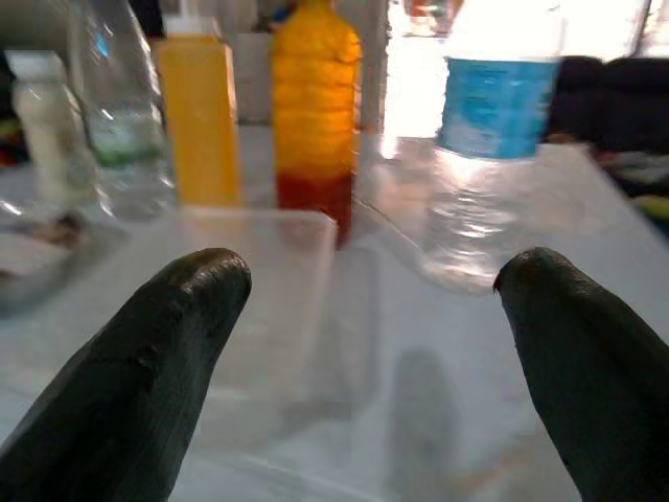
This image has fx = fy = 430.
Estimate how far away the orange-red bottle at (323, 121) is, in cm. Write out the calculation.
Actual span ≈ 6.0 cm
Endpoints: (273, 119), (358, 124)
Span in pixels = sqrt((358 - 273)^2 + (124 - 119)^2) = 85 px
Distance = focal length * actual span / span in pixels = 430 * 6.0 / 85 = 30.4 cm
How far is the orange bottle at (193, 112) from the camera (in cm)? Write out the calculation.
Actual span ≈ 5.1 cm
Endpoints: (167, 115), (235, 109)
Span in pixels = sqrt((235 - 167)^2 + (115 - 109)^2) = 68 px
Distance = focal length * actual span / span in pixels = 430 * 5.1 / 68 = 32.2 cm
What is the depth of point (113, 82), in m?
0.334
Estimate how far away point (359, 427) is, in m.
0.182
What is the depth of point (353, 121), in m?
0.299
